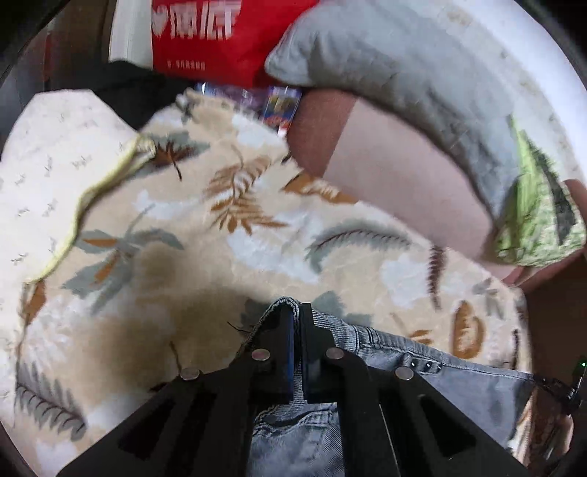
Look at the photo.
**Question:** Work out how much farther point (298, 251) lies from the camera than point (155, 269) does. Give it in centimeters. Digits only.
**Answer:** 10.6

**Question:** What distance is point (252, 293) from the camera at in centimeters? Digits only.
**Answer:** 22.1

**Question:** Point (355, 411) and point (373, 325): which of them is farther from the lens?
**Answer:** point (373, 325)

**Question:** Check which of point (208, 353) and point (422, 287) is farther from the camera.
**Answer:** point (422, 287)

